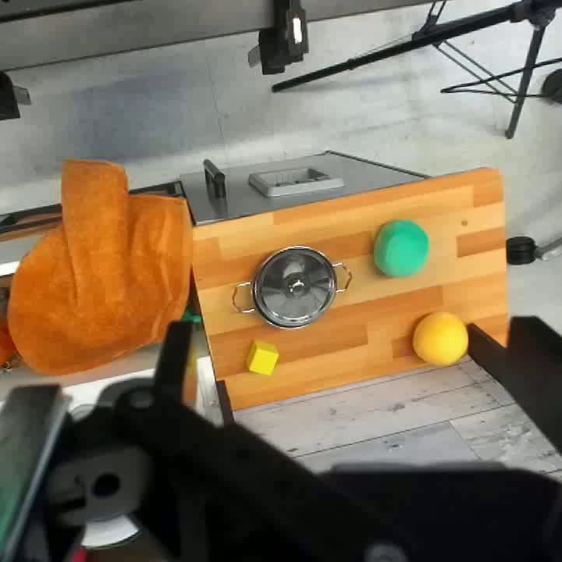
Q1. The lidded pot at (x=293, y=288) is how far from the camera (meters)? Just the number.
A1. 0.681

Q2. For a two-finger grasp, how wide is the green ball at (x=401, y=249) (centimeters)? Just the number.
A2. 6.6

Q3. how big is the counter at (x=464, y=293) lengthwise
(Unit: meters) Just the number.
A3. 0.390

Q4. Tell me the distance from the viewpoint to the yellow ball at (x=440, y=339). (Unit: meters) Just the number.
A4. 0.722

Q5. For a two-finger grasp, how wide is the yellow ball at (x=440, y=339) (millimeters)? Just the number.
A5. 69

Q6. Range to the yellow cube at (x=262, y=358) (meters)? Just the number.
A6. 0.704

